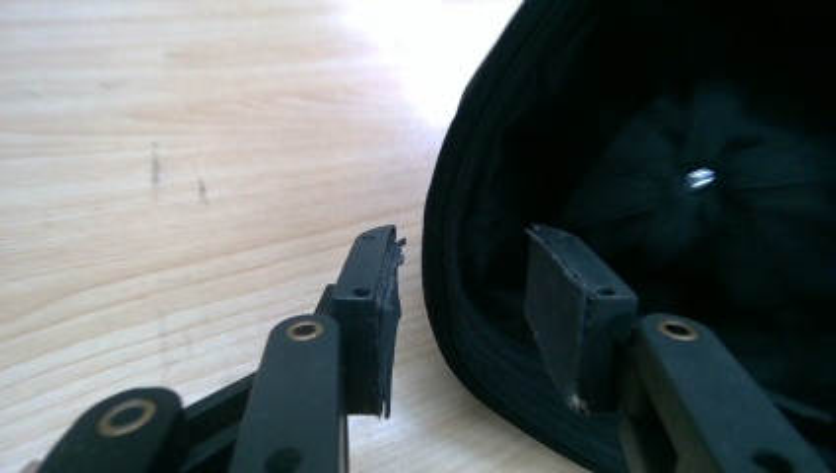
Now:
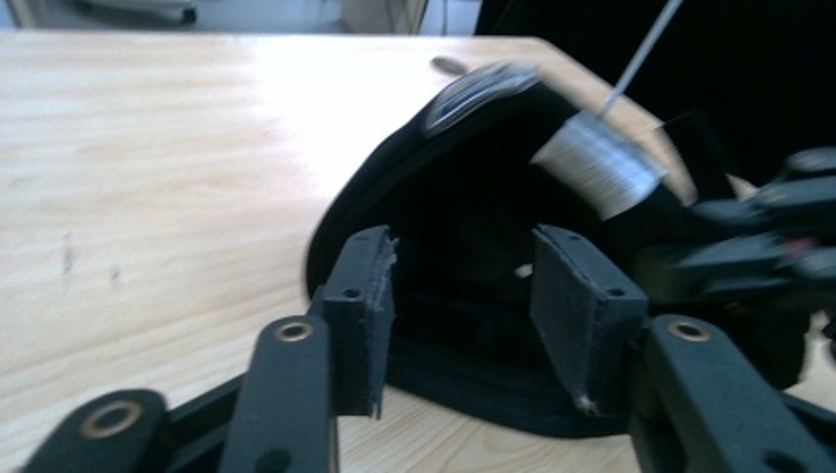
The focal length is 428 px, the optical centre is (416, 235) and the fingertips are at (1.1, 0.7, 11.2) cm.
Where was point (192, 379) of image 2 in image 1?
[277, 313]
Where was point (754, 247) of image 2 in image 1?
out of view
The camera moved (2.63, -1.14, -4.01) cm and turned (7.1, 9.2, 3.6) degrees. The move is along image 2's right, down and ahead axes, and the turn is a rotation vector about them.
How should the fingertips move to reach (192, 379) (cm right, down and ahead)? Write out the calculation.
In image 1: (277, 313)
Lens distortion: small, but the shift is too small to rely on once the turn is undone
Estimated depth ≈ 20.3 cm
Right of the camera = (x - centre x) * depth / focal length = (192 - 416) * 20.3 / 428 = -10.6 cm
Down from the camera = (y - centre y) * depth / focal length = (379 - 235) * 20.3 / 428 = 6.8 cm
From the fingertips = (right, down, depth) - fingertips = (-10.6, 6.8, 20.3) - (1.1, 0.7, 11.2) = (-11.7, 6.1, 9.1) cm
Would closing now pinch that exact spot? no
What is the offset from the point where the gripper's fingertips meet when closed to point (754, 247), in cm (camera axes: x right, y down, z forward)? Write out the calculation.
In image 1: out of view, so can't triangulate
Estimated depth ≈ 13.0 cm
Right of the camera = (x - centre x) * depth / focal length = (754 - 416) * 13.0 / 428 = 10.3 cm
Down from the camera = (y - centre y) * depth / focal length = (247 - 235) * 13.0 / 428 = 0.4 cm
From the fingertips = (right, down, depth) - fingertips = (10.3, 0.4, 13.0) - (1.1, 0.7, 11.2) = (9.2, -0.3, 1.8) cm
Would closing now pinch that exact spot? no
